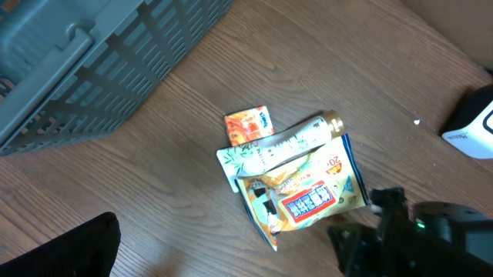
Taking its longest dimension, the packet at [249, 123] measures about 7.3 centimetres.
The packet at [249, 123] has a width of 5.0 centimetres.
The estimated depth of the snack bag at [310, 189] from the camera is 42.0 centimetres.
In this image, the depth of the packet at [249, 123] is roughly 41.7 centimetres.
